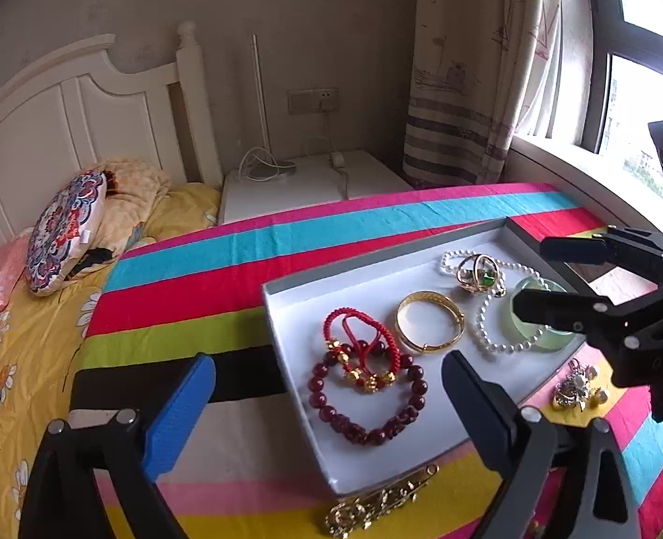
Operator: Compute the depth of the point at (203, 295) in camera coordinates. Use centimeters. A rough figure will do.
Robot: 27 cm
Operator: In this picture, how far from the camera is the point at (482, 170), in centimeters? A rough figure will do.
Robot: 61 cm
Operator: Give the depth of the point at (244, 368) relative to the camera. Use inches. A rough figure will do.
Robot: 8 in
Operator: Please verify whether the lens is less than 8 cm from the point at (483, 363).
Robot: Nope
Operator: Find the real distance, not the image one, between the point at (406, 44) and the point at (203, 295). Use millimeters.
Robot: 1067 mm
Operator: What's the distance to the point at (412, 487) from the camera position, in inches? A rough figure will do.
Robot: 5 in
